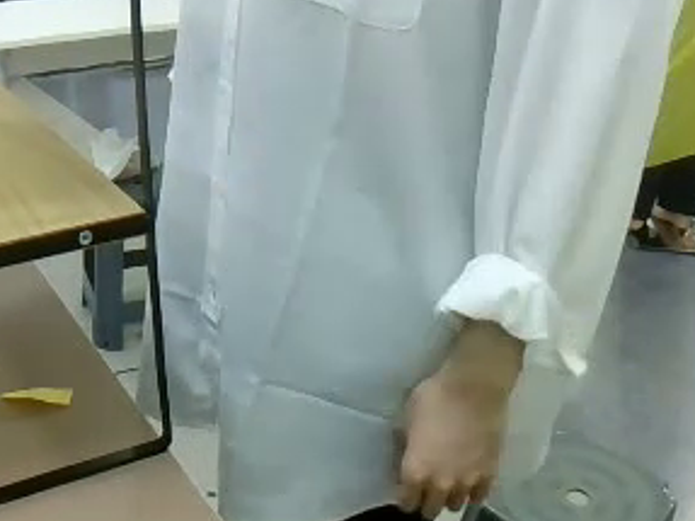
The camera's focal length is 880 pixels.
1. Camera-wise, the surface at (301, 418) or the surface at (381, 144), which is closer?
the surface at (381, 144)
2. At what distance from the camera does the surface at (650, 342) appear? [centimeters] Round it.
235 cm
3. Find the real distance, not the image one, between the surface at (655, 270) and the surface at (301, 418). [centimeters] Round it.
234 cm
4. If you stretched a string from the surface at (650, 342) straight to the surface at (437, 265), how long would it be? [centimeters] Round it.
190 cm
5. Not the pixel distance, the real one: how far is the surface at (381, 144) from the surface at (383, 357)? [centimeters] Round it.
17 cm
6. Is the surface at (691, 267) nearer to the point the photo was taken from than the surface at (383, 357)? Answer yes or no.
no
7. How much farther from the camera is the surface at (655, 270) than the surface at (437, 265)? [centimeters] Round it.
214 cm
